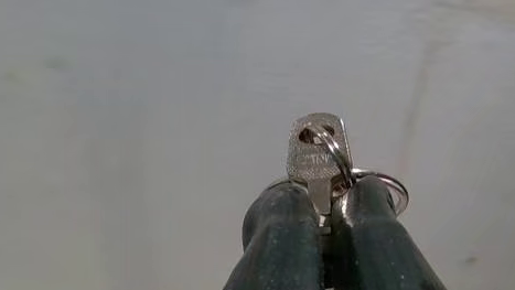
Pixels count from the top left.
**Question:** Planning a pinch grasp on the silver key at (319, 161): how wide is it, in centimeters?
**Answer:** about 1.4 centimeters

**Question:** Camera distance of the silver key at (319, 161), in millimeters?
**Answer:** about 96 millimeters

